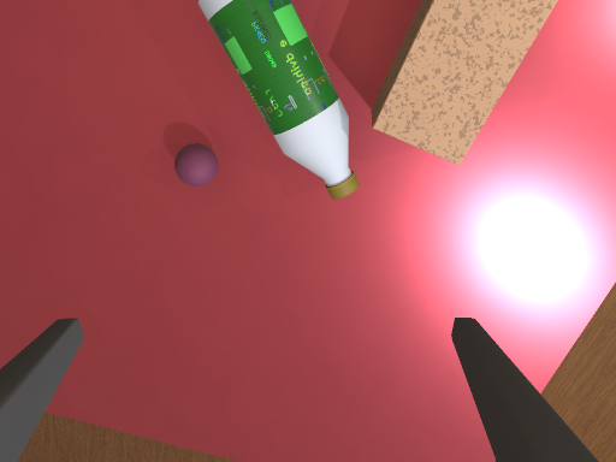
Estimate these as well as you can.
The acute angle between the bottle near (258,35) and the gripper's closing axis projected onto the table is 61 degrees.
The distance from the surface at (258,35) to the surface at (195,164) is 13.7 cm.
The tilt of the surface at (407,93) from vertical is 90 degrees.
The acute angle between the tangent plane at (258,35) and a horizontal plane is 7 degrees.
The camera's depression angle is 62 degrees.
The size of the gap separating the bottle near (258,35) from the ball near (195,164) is 6.9 cm.
